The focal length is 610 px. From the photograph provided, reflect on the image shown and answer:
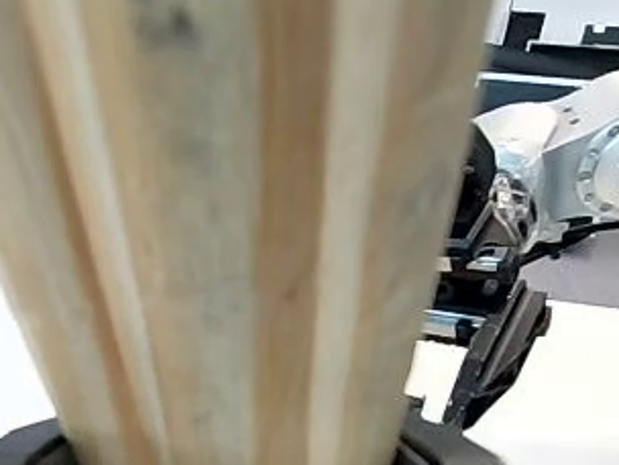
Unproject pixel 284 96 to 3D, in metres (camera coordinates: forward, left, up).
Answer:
(0.050, 0.002, 0.010)

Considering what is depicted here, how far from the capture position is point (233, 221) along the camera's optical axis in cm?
5.5

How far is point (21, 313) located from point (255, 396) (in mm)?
27

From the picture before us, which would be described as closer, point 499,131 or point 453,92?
point 453,92

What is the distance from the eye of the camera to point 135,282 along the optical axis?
0.193ft

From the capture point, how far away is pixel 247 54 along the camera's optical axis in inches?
1.88

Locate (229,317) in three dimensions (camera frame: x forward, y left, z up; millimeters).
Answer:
(60, 8, -8)

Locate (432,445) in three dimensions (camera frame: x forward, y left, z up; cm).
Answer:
(7.7, -1.6, -2.7)

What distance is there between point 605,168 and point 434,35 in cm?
30.9

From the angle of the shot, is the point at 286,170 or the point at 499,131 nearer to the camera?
the point at 286,170

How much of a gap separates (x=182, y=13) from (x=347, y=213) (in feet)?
0.067

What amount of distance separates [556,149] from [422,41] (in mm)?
300

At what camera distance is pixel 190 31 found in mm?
47

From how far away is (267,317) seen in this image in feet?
0.197

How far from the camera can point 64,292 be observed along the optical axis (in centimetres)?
6.0

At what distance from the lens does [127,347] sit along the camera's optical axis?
63mm

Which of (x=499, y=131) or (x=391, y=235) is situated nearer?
(x=391, y=235)

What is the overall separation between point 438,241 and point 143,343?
0.031 meters

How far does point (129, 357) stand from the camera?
0.208 ft

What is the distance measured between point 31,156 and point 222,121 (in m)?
0.018

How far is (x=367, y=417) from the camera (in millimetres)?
69
